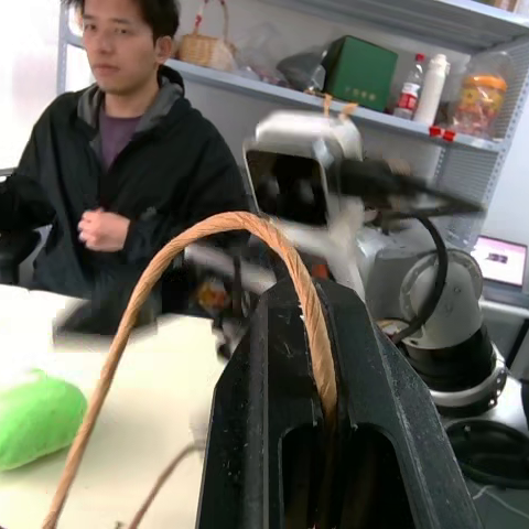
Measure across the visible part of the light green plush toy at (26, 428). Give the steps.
True size ≈ 6.5 cm
Opposite edges: (14, 380), (34, 459)
Size in the image = sqrt((34 - 14)^2 + (459 - 380)^2) = 81 px
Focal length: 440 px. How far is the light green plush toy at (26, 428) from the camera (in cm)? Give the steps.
Distance = focal length * true size / size in the image = 440 * 6.5 / 81 = 35.3 cm
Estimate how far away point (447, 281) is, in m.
0.26
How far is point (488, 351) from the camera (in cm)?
29.9
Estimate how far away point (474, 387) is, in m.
0.30
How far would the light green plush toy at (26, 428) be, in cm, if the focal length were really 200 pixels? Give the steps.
Distance = focal length * true size / size in the image = 200 * 6.5 / 81 = 16.0 cm
